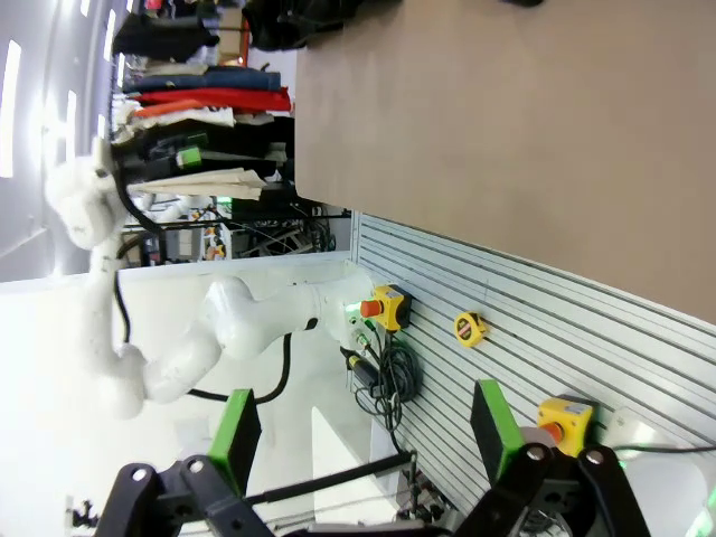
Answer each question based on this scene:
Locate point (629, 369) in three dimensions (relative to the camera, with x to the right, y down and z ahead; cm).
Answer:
(35.1, 12.2, 43.7)

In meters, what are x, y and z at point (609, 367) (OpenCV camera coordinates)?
(0.336, 0.124, 0.466)

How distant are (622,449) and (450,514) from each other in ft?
1.720

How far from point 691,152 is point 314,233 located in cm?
344.9

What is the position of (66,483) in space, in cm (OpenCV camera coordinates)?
(-150.6, 107.4, 150.6)

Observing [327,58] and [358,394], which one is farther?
[358,394]

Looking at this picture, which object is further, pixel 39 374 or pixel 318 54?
pixel 39 374

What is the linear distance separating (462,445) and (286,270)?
161.0cm

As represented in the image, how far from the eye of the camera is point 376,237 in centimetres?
100.2

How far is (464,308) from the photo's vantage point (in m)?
0.737

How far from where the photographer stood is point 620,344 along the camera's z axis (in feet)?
1.475

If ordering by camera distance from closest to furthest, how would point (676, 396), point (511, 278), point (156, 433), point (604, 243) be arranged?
point (604, 243), point (676, 396), point (511, 278), point (156, 433)

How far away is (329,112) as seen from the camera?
2.736 ft

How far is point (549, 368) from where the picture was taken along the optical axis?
563mm

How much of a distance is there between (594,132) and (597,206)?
0.071 m

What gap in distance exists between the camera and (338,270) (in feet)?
7.647

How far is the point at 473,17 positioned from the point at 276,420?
89.37 inches

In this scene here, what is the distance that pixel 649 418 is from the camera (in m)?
0.403

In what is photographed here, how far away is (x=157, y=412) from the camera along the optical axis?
186.2 centimetres

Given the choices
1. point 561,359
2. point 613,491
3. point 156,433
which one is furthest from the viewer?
point 156,433

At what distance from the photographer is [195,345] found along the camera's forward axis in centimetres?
81.3

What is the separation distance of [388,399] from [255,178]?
4.406 ft
